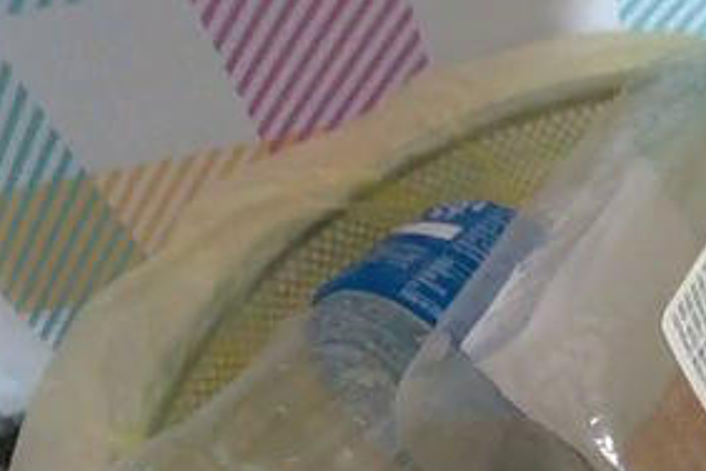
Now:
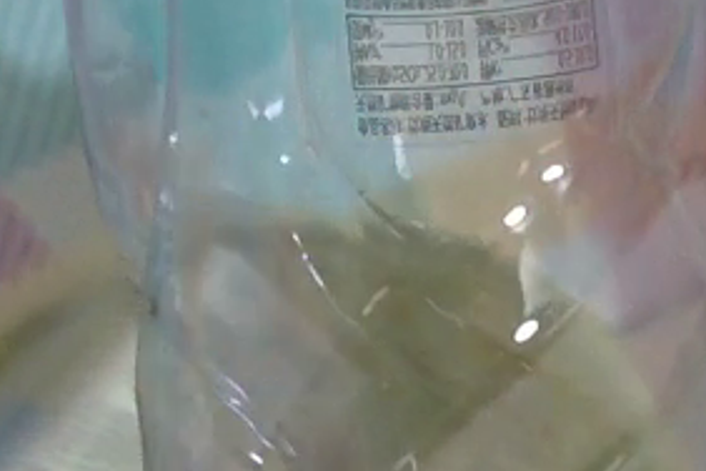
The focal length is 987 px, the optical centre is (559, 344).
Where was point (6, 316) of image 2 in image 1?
[471, 97]
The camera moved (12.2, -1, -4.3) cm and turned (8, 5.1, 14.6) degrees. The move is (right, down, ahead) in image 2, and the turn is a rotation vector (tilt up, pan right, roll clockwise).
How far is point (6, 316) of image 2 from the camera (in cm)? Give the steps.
In image 1: (471, 97)
Lens distortion: small
Corrected for the turn = (471, 97) rotated by (-8, -5.1, -14.6) degrees = (343, 276)
Disparity in x = 343 - 6 = 337 px
Pixels from centre = 343 - 559 = -216 px
Depth = (focal length × move right - pixels from centre × move ahead) / disparity = (987 × 12.2 - (-216) × (-4.3)) / 337 = (12041.4 - 928.8) / 337 = 11112.6 / 337 = 33.0 cm
